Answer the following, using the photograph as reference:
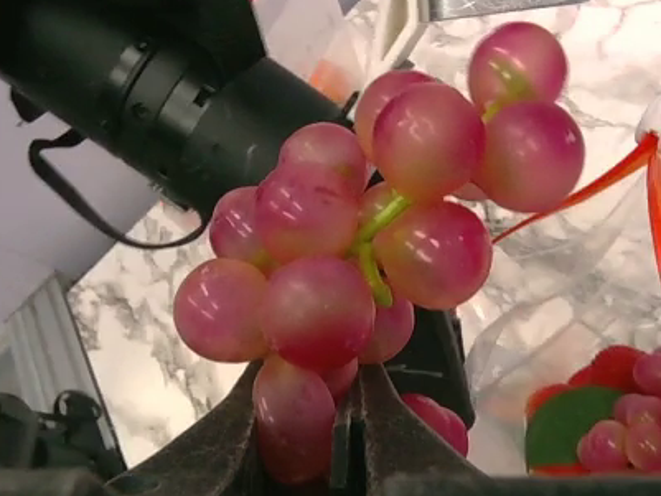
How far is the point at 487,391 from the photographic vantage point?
45.1 cm

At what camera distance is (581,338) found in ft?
1.42

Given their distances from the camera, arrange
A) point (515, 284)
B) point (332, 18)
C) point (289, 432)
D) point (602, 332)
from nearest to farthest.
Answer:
1. point (289, 432)
2. point (602, 332)
3. point (515, 284)
4. point (332, 18)

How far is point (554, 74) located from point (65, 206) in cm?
70.1

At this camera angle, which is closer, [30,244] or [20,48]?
[20,48]

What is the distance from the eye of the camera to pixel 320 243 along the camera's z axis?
0.420ft

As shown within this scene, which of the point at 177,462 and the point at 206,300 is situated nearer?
the point at 177,462

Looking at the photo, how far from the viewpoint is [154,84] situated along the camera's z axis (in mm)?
194

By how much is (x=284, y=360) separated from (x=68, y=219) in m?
0.71

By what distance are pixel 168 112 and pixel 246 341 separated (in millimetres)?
100

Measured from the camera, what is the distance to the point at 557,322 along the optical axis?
44.8 centimetres

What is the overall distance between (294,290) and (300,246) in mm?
14

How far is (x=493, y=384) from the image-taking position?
0.45m

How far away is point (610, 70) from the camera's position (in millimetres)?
523

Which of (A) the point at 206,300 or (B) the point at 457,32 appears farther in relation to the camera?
(B) the point at 457,32

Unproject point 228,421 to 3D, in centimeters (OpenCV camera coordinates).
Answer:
(-1.5, 2.6, 9.6)

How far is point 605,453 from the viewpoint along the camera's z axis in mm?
261

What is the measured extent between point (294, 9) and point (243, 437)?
448mm

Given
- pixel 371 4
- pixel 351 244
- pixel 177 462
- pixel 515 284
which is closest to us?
pixel 177 462

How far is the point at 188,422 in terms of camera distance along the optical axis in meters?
0.58

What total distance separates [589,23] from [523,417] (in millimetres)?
345

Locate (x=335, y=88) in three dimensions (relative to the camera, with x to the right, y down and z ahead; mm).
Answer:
(4, -133, 547)

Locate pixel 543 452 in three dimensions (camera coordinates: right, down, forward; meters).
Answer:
(0.109, 0.105, 0.326)
